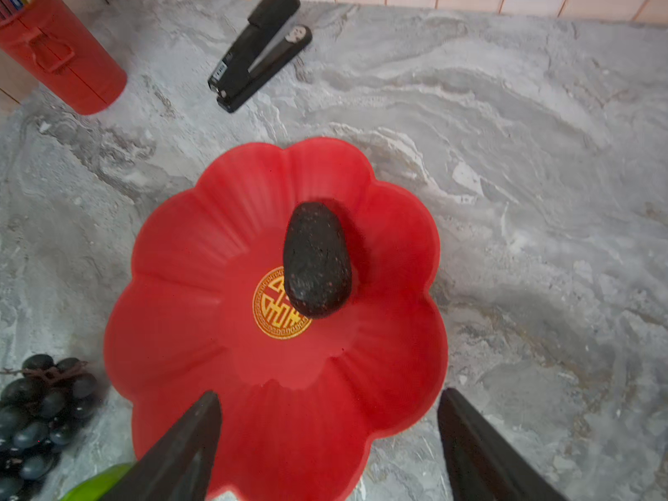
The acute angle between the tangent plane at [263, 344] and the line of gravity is 89 degrees.
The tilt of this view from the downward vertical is 24 degrees.
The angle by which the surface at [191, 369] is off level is 45 degrees.
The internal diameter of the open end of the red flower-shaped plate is 0.232 m.
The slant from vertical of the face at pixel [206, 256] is 47 degrees.
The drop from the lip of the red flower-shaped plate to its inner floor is 0.049 m.
